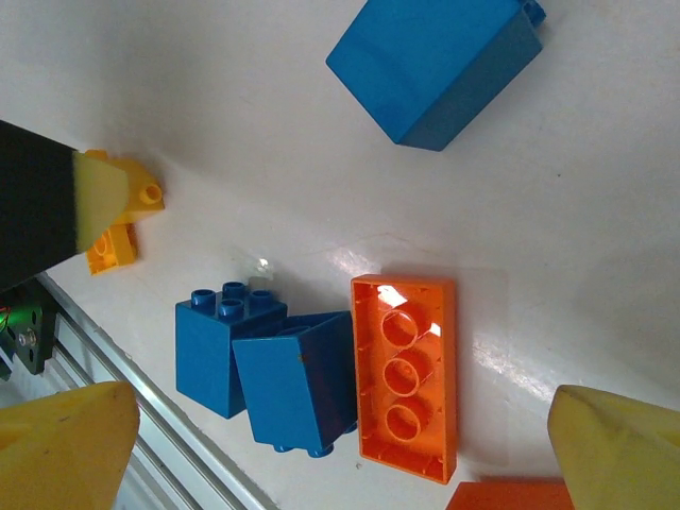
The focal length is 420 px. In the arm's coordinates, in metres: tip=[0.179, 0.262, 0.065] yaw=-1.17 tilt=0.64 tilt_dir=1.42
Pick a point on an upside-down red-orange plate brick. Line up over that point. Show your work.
Upside-down red-orange plate brick: at (406, 377)
Where the gripper would land: (419, 345)
Offset right in the image ≈ -0.004 m
Offset up in the image ≈ -0.012 m
Image right, in the arm's axes = (cos(yaw), sin(yaw)) = (cos(-1.17), sin(-1.17)) = (0.390, -0.921)
Image up, in the arm's axes = (-sin(yaw), cos(yaw)) = (0.921, 0.390)
Move = offset right · image right + offset up · image up = -0.004 · (0.390, -0.921) + (-0.012) · (0.921, 0.390) = (-0.013, -0.001) m
Goal = tip + move = (0.179, 0.262) + (-0.013, -0.001) = (0.166, 0.261) m
Length of the move = √((-0.013)² + (-0.001)²) = 0.013 m
Lined up to begin with (within 0.02 m)? 0.013 < 0.02, so yes
